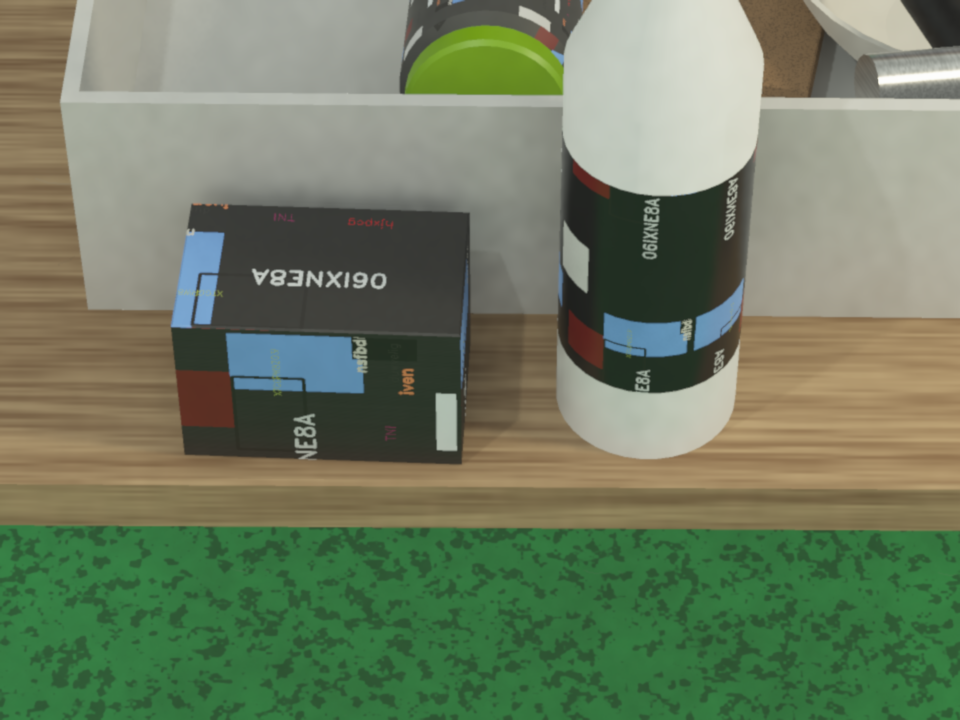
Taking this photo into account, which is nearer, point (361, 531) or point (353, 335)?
point (353, 335)

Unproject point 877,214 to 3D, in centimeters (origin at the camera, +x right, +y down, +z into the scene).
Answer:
(16.7, -6.1, 127.6)

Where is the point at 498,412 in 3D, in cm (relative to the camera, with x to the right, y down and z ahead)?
(0.8, 2.2, 128.2)

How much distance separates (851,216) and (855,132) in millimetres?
47

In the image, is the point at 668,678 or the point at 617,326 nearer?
the point at 617,326

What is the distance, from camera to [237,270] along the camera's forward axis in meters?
1.23

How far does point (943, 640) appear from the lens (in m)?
2.30

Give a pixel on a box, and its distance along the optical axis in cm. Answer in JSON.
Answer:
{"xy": [323, 333], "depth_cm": 120.7}

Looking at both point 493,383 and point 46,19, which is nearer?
point 493,383

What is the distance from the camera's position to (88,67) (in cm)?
126.9

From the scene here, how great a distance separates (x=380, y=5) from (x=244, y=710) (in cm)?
91.2

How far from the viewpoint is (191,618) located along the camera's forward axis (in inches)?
91.19

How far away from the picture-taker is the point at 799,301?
1.31m

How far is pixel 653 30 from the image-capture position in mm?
1115

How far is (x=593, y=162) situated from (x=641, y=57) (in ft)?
0.18

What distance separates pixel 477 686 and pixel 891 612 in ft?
1.06

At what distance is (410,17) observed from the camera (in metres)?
1.32

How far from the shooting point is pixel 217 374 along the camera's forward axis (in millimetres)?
1228
